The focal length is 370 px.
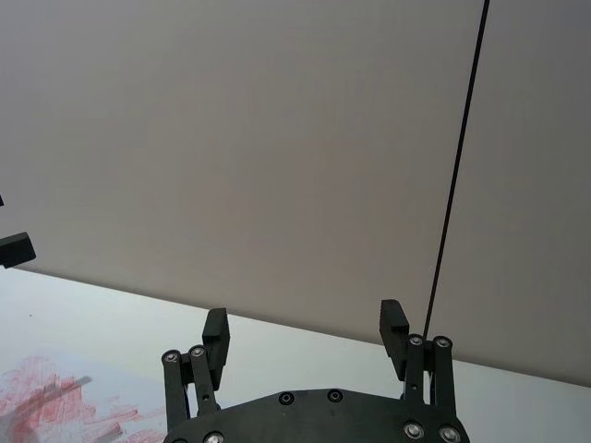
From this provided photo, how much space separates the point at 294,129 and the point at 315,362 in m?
0.266

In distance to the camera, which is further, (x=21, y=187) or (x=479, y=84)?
(x=21, y=187)

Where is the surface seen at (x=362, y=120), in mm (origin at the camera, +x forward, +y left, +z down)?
(355, -67, -99)

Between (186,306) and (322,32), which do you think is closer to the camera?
(322,32)

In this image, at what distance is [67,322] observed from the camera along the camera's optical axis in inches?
18.79

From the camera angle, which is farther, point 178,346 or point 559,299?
point 178,346

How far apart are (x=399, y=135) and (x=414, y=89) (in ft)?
0.139

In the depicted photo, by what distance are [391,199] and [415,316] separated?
0.147 m

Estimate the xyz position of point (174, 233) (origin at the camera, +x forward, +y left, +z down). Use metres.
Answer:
(0.485, 0.161, 0.015)

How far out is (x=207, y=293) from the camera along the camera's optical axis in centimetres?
51.0

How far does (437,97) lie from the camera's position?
327mm

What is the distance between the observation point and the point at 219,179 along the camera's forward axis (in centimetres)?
43.1

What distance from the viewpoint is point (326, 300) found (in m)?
0.454

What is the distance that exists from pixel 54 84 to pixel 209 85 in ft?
0.711

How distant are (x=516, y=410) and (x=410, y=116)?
1.032 feet

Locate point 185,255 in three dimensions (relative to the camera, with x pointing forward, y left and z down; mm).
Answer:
(494, 148, 46)

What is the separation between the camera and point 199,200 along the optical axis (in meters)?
0.452

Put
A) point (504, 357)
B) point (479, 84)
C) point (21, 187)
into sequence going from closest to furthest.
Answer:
point (479, 84) < point (504, 357) < point (21, 187)

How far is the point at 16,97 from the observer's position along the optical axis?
1.557 ft

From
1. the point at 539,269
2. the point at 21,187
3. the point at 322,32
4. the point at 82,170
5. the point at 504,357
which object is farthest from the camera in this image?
the point at 21,187

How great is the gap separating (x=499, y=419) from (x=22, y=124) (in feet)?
2.210

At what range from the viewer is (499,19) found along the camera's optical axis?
29.1 cm

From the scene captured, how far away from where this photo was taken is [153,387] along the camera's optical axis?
0.390 m
